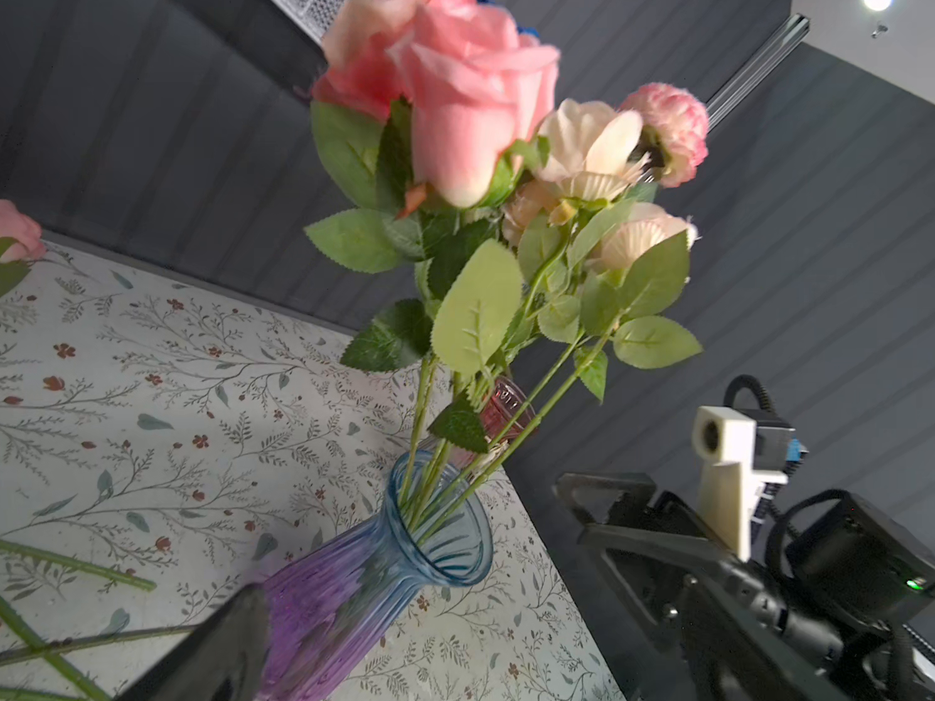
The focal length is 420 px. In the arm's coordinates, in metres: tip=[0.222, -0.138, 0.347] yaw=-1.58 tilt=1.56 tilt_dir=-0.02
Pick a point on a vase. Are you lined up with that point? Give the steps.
Vase: pixel (339, 594)
Going straight down, the gripper lands: below the picture
Gap right in the picture ≈ 0.063 m
Gap up in the picture ≈ 0.147 m
Picture right, in the arm's axes = (cos(yaw), sin(yaw)) = (cos(-1.58), sin(-1.58)) = (-0.009, -1.000)
Picture up, in the arm's axes = (-sin(yaw), cos(yaw)) = (1.000, -0.009)
Move = gap right × picture right + gap up × picture up = 0.063 × (-0.009, -1.000) + 0.147 × (1.000, -0.009) = (0.146, -0.064) m
New position = tip + move = (0.222, -0.138) + (0.146, -0.064) = (0.368, -0.202) m
Distance to move = √(0.146² + (-0.064)²) = 0.159 m
Lined up (within 0.02 m)? 0.159 ≥ 0.02, so no
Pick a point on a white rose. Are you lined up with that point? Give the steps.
White rose: pixel (590, 171)
Going straight down, the gripper lands: below the picture
Gap right in the picture ≈ 0.006 m
Gap up in the picture ≈ 0.210 m
Picture right, in the arm's axes = (cos(yaw), sin(yaw)) = (cos(-1.58), sin(-1.58)) = (-0.009, -1.000)
Picture up, in the arm's axes = (-sin(yaw), cos(yaw)) = (1.000, -0.009)
Move = gap right × picture right + gap up × picture up = 0.006 × (-0.009, -1.000) + 0.210 × (1.000, -0.009) = (0.210, -0.008) m
New position = tip + move = (0.222, -0.138) + (0.210, -0.008) = (0.432, -0.146) m
Distance to move = √(0.210² + (-0.008)²) = 0.210 m
Lined up (within 0.02 m)? 0.210 ≥ 0.02, so no
